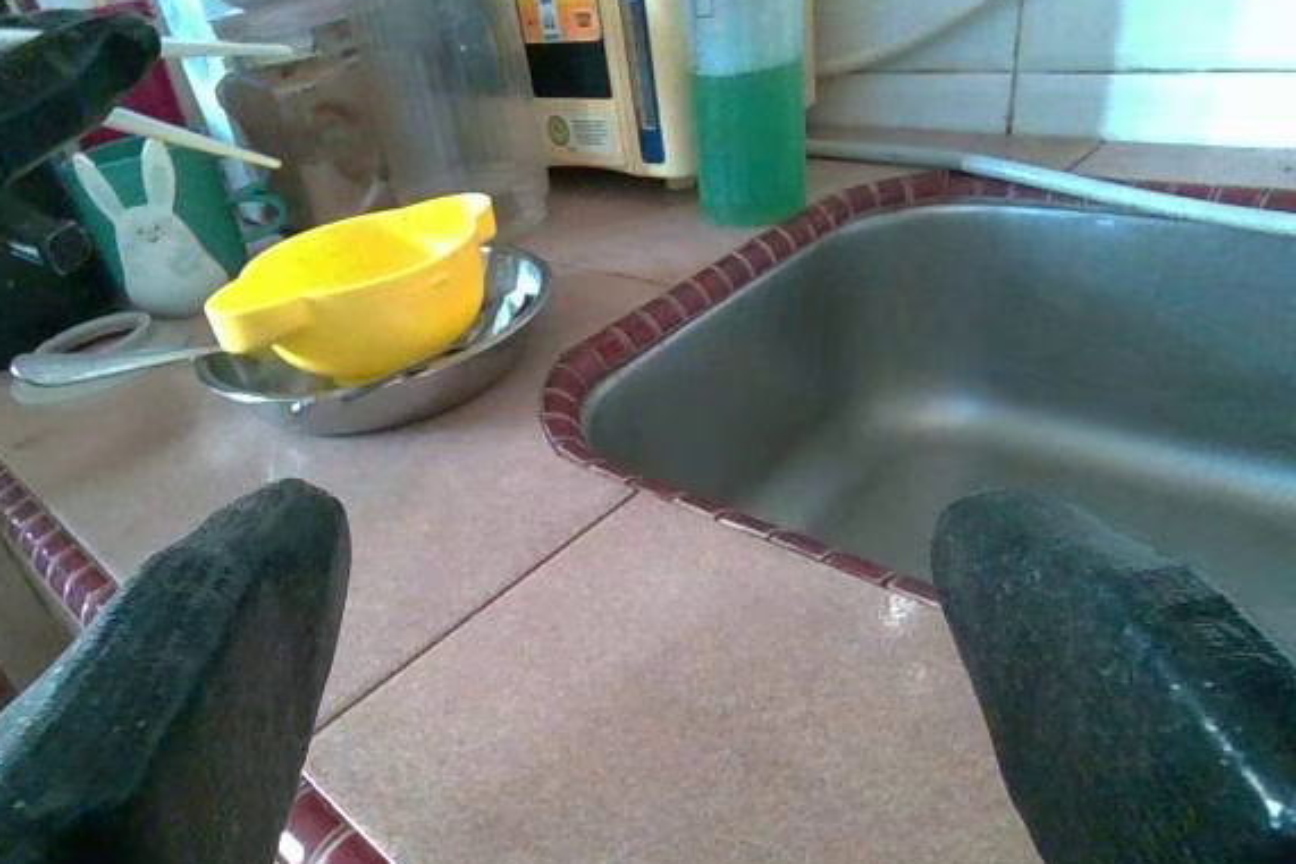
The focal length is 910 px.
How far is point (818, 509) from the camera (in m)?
0.533
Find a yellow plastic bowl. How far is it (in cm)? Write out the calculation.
Location: (371, 295)
Edge pixels: (215, 332), (482, 270)
Span in the image = sqrt((482 - 215)**2 + (332 - 270)**2) = 274 px
Actual span ~ 11.3 cm
Distance = focal length * actual span / span in the image = 910 * 11.3 / 274 = 37.5 cm
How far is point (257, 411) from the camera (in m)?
0.382
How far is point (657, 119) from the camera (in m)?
0.522
